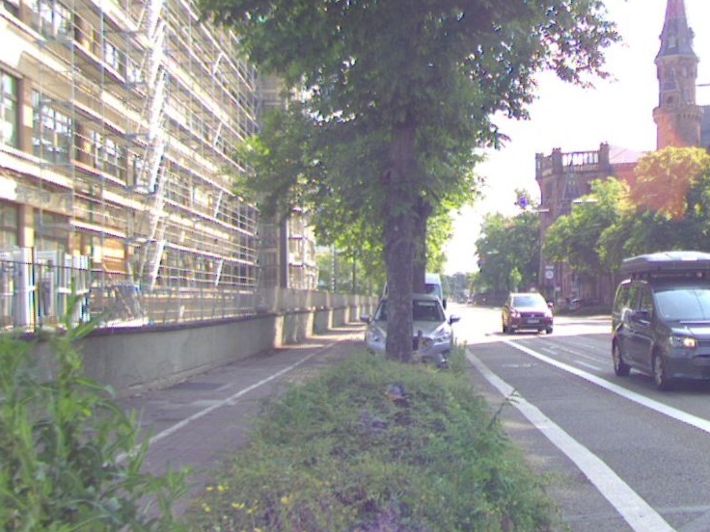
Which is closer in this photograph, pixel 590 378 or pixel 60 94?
pixel 590 378

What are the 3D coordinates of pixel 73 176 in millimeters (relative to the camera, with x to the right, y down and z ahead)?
(-9980, -3047, 35546)

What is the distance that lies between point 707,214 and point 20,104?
3991cm

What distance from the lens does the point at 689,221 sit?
54.5m

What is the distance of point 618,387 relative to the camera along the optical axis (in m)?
15.4

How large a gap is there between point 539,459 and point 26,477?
4.51m

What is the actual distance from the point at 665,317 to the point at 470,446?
10437 mm

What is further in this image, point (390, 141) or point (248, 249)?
point (248, 249)

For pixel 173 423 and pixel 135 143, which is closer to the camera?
pixel 173 423

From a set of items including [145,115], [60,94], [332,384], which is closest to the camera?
[332,384]

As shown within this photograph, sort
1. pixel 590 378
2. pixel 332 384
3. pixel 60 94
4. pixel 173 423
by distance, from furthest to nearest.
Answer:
pixel 60 94 → pixel 590 378 → pixel 173 423 → pixel 332 384

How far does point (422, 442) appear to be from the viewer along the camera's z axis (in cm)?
679

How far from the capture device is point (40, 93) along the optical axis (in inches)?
1404

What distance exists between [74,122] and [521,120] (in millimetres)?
19543

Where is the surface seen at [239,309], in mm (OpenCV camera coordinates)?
(-2768, 1052, 23713)

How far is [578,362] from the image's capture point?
2171 cm

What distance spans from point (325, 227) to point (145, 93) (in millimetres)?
16743

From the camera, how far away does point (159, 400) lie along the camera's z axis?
561 inches

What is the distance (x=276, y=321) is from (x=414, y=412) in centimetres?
2210

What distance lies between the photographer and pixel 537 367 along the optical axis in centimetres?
2113

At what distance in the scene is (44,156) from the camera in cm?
3977

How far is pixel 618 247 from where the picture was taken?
68.9m

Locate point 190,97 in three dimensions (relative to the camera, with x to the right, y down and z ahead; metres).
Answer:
(-9.63, -9.62, 58.58)
